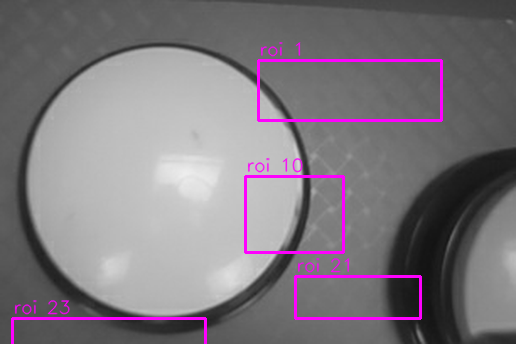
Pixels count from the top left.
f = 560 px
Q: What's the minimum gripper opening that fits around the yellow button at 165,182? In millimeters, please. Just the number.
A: 72
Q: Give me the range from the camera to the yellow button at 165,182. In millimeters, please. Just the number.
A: 142
